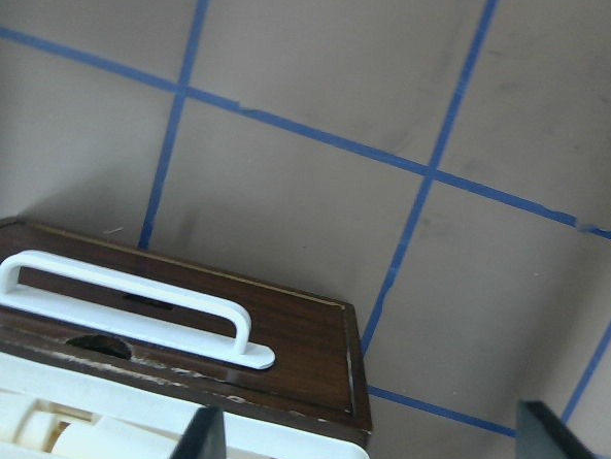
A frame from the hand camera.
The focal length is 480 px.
> what in-plane offset gets the end effector aligned with the white bar handle seen at <17, 295> in the wrist cam view
Answer in centimetres. Roughly is fine. Answer in a sentence.
You point straight at the white bar handle seen at <17, 295> after moving 22 cm to the left and 1 cm up.
> The white bar handle seen at <17, 295>: still ahead of the fingertips after they advance 27 cm in the direction they face? Write 1 for yes and 0 for no.
0
